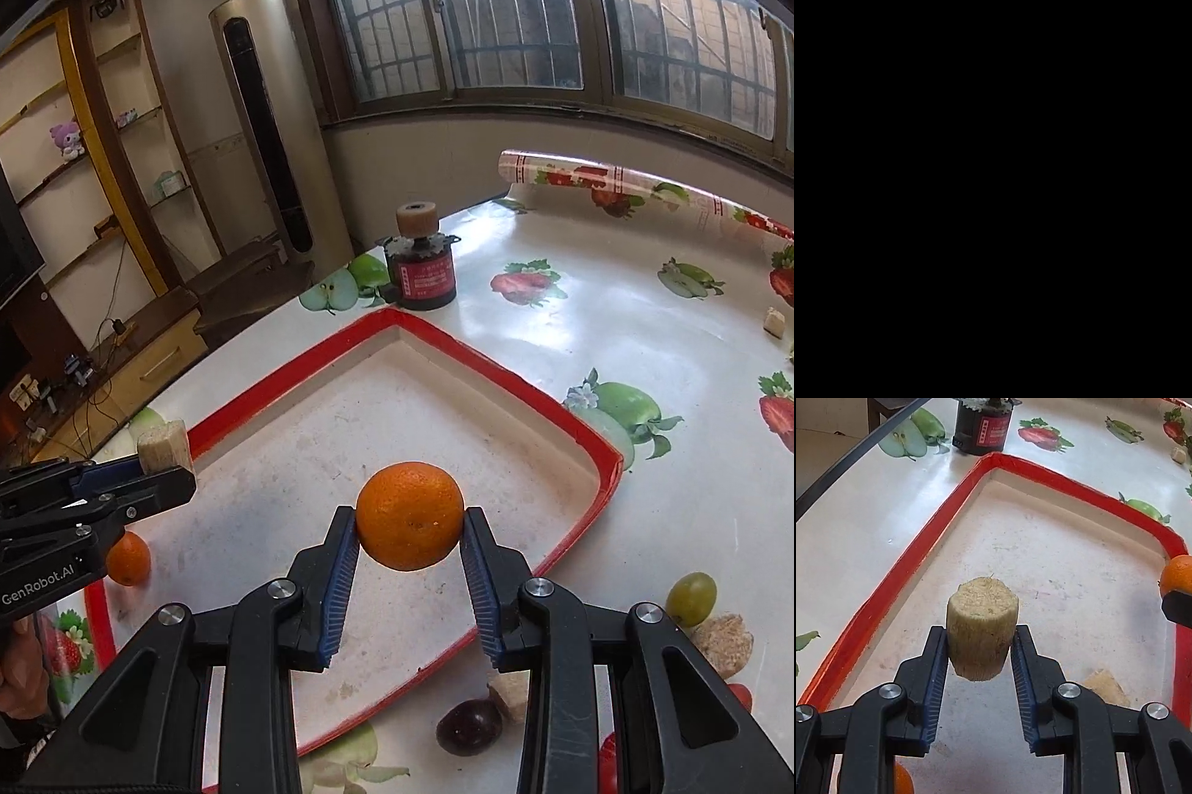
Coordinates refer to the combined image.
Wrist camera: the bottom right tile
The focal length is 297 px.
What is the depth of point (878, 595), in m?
0.155
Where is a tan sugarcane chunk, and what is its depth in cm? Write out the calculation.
Position in the image: (982, 627)
Edges: (945, 625), (1015, 633)
Size in pixels = √((1015 − 945)² + (633 − 625)²) = 70 px
True size ≈ 2.5 cm
Depth = focal length × true size ÷ size in pixels = 297 × 2.5 ÷ 70 = 10.6 cm
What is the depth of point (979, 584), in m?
0.113
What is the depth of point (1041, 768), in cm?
13.2
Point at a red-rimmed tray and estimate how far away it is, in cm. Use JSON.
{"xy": [916, 555], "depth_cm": 18.3}
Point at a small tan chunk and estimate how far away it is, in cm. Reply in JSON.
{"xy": [1105, 682], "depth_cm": 14.2}
